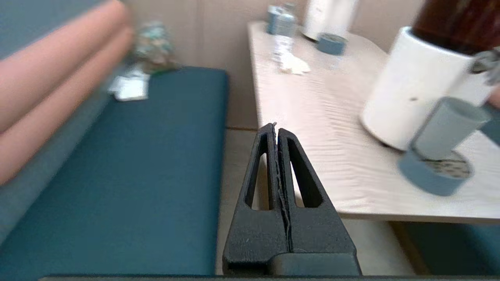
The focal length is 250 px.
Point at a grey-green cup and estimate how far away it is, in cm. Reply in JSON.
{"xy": [457, 118], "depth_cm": 44.0}
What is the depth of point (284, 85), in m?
0.771
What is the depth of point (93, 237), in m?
0.609
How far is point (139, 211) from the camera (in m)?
0.679
